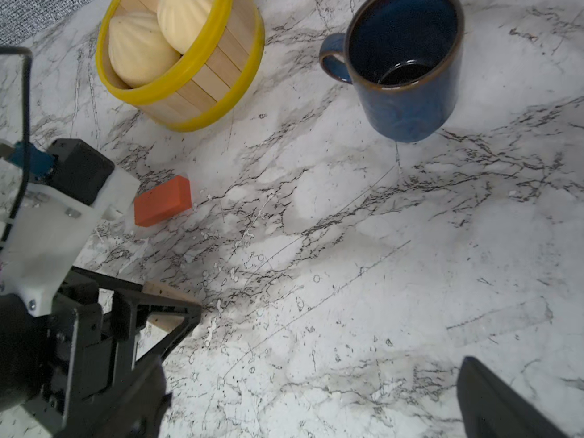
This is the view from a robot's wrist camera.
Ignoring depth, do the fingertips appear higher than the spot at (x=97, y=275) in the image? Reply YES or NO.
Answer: NO.
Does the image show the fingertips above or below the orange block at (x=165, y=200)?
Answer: In the image, the fingertips are below the orange block at (x=165, y=200).
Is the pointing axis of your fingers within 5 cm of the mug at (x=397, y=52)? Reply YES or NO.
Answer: NO
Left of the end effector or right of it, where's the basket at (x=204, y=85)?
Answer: It's left for the basket at (x=204, y=85).
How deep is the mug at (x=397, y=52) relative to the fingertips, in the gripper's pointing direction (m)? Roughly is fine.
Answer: The mug at (x=397, y=52) is 0.17 m ahead.
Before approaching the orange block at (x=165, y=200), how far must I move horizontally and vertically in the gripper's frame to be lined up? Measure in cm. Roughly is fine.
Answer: Go 14 cm to the left and 4 cm down.
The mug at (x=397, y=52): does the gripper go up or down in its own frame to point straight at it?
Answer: To aim directly at the mug at (x=397, y=52), the end effector must shift, in its own frame, up.
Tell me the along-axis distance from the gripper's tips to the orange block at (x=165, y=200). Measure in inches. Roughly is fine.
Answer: Approximately 8 in.
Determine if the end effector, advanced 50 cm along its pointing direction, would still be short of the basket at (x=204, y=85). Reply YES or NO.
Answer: NO
